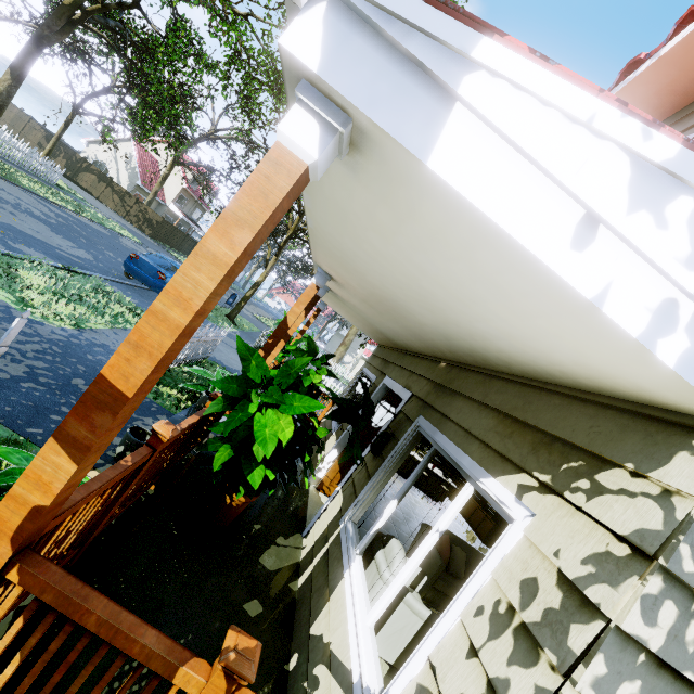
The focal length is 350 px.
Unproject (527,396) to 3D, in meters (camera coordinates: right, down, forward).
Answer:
(1.21, 0.33, 2.32)

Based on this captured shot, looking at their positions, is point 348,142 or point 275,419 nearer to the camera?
point 348,142

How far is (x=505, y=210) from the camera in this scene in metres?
1.10

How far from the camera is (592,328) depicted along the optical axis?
1.27 meters

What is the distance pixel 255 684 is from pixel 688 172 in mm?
3538

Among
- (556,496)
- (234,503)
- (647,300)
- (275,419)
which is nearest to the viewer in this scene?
(647,300)

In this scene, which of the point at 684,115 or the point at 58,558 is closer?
the point at 58,558

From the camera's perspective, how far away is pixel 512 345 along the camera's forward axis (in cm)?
203

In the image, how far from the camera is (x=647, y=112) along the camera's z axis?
3.30 m

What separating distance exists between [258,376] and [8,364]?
3.73 metres

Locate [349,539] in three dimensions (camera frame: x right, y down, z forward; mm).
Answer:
(25, 1782, 3213)

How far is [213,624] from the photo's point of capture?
2529 mm

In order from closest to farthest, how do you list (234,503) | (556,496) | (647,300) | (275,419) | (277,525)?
(647,300), (556,496), (275,419), (234,503), (277,525)

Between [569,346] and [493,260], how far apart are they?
576 millimetres

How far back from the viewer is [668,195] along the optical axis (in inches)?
43.8

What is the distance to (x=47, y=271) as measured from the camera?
7.99 m

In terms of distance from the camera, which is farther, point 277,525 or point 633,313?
point 277,525

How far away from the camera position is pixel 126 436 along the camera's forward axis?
3.58m

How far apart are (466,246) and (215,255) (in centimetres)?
93

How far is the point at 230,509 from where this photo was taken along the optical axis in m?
3.44

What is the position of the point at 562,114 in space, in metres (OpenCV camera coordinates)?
(0.67, -0.72, 1.08)

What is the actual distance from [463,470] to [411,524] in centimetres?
599

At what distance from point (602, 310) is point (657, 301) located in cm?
19
